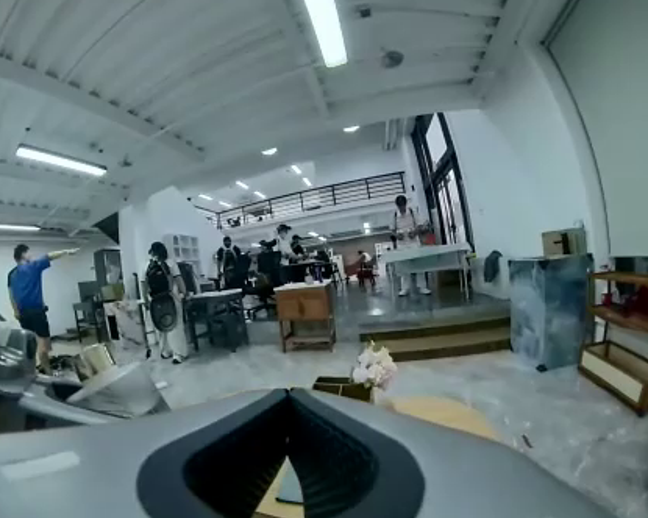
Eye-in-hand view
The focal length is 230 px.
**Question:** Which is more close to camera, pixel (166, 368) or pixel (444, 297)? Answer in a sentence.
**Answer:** Pixel (166, 368) is closest.

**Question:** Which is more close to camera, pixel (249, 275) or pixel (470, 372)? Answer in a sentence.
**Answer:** Pixel (470, 372) is closest.

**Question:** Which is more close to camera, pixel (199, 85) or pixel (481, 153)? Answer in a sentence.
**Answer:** Pixel (199, 85) is closest.

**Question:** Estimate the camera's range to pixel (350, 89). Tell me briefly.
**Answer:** Somewhere near 2.31m.

